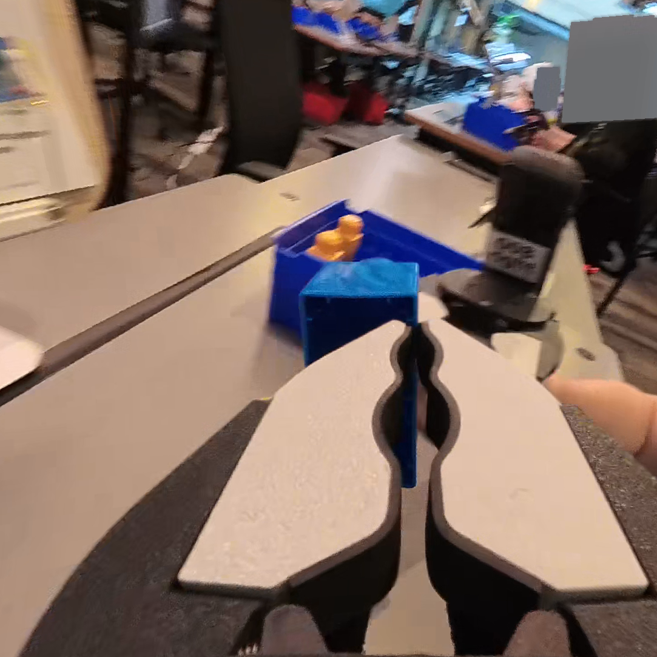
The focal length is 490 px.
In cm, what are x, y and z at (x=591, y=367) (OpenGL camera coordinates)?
(42.6, -6.7, -71.0)

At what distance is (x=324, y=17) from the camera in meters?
4.462

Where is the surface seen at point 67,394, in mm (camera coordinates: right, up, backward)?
(-191, -56, -423)

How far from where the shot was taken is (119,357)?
18.58 inches

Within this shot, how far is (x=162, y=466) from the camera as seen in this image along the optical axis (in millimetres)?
385

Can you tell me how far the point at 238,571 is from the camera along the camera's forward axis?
67mm

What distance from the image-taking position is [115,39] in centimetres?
466.9

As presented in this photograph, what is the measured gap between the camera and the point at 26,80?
35.8 centimetres

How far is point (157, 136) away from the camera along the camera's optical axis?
313.3 centimetres

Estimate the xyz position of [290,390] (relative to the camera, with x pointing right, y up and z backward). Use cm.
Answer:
(-0.6, -1.4, -10.2)

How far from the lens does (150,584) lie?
0.220 feet

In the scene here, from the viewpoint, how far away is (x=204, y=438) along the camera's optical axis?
41.5 centimetres
